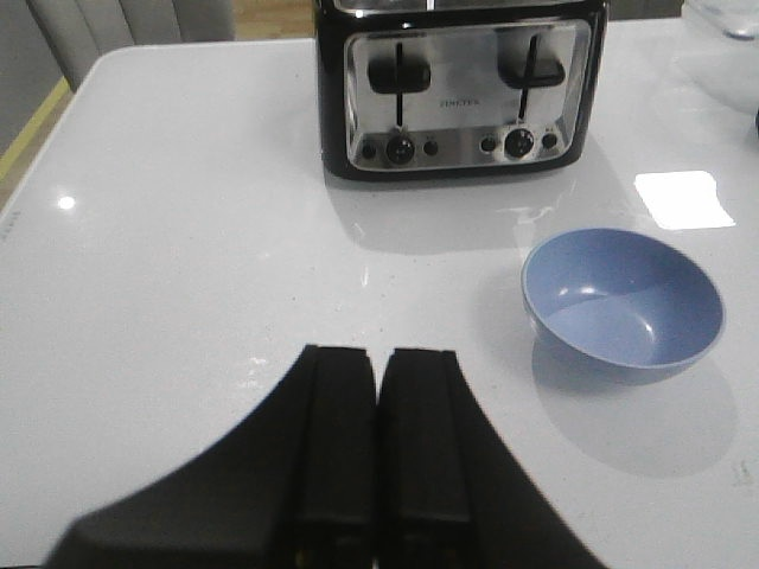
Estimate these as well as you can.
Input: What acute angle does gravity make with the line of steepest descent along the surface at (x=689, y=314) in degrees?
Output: 24
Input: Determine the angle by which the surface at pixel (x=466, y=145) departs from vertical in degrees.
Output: 22
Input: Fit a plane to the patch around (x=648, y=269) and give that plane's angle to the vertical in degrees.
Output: 24
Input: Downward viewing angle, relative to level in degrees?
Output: 47
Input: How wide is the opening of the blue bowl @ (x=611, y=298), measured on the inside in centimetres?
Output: 13
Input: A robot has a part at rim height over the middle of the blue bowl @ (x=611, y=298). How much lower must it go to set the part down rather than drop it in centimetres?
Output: 5
